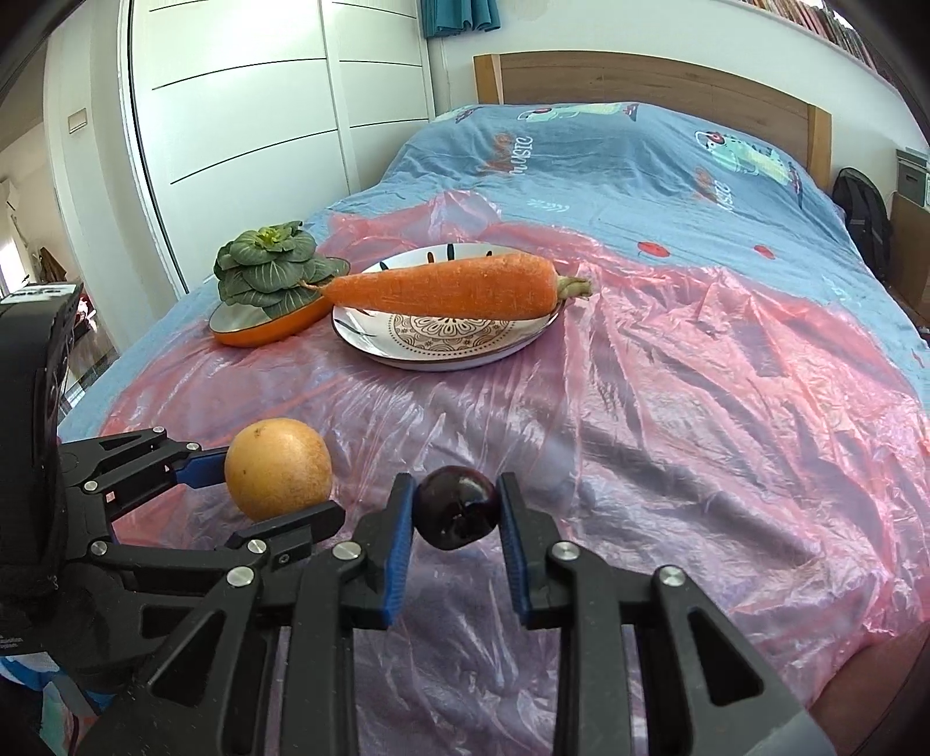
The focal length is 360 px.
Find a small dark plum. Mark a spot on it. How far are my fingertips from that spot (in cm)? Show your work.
Where the fingertips would meet: at (457, 488), depth ≈ 12.9 cm
Small dark plum: at (458, 515), depth ≈ 10.5 cm
Forward = object depth - fingertip depth = 10.5 - 12.9 = -2.4 cm
Right of the fingertips ≈ 0.0 cm
Down from the fingertips ≈ 0.2 cm
Total distance = √(forward² + right² + down²) = √((-2.4)² + 0.0² + 0.2²) = 2.4 cm
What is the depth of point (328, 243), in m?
0.417
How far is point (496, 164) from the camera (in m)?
0.791
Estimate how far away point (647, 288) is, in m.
0.272
